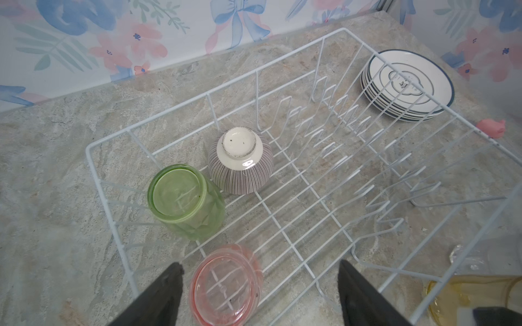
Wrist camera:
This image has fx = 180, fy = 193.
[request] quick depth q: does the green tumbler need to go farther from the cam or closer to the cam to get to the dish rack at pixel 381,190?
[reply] Farther
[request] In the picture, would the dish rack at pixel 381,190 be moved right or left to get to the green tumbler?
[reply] Left
